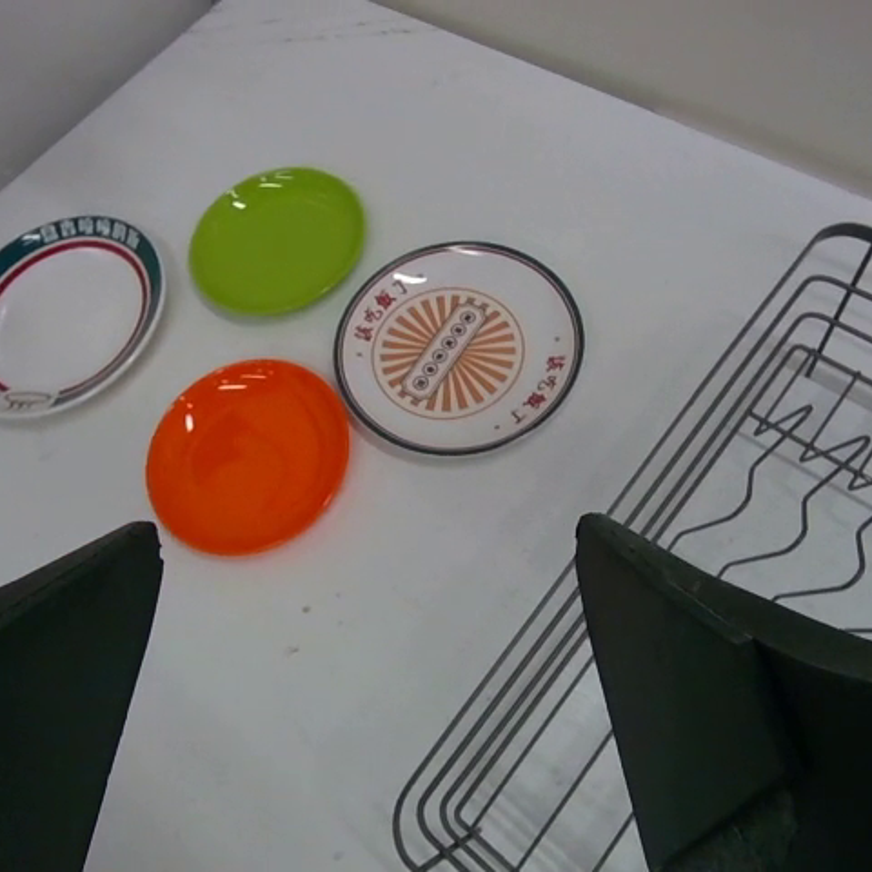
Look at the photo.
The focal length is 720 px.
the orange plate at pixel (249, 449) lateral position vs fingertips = 9.7 cm to the left
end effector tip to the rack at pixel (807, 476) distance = 39.9 cm
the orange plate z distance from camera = 52.1 cm
